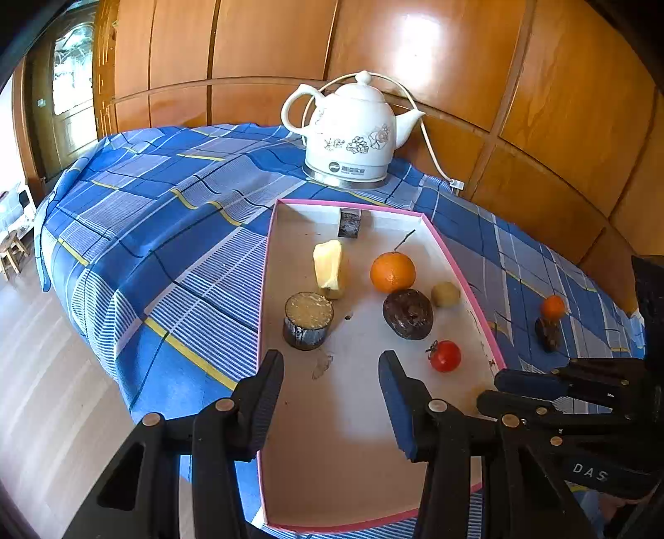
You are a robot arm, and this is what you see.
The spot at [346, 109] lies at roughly 12.1 in from the camera.
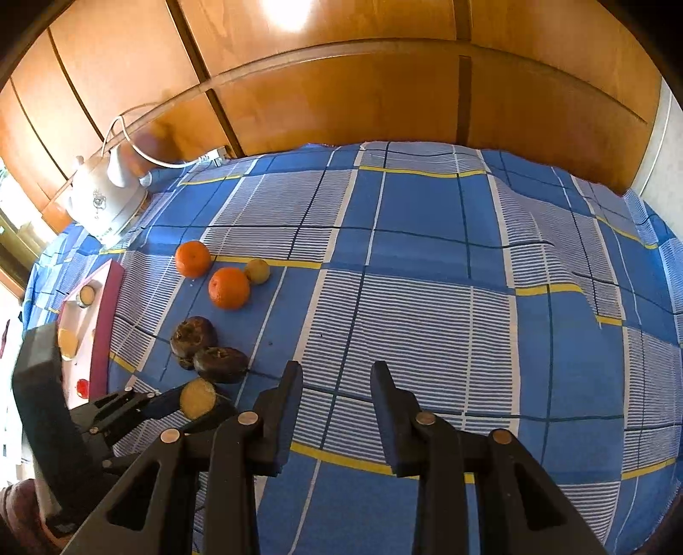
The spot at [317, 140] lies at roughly 14.5 in from the camera.
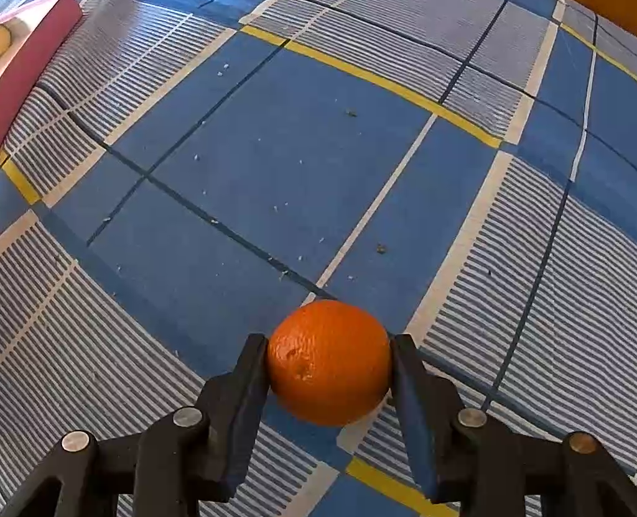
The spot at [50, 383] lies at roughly 4.9 in from the camera.
